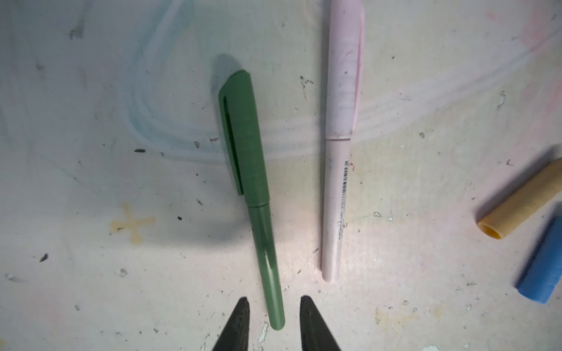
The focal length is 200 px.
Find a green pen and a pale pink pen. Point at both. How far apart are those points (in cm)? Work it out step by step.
Green pen: pixel (252, 195), depth ≈ 10.2 cm
Pale pink pen: pixel (340, 152), depth ≈ 10.1 cm
Difference across the image ≈ 5.0 cm
Depth difference = 10.2 - 10.1 = 0.1 cm
Distance = √(difference across the image² + depth difference²) = √(5.0² + 0.1²) = 5.0 cm
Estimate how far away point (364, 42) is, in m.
0.097
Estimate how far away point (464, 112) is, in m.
0.109
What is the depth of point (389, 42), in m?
0.098
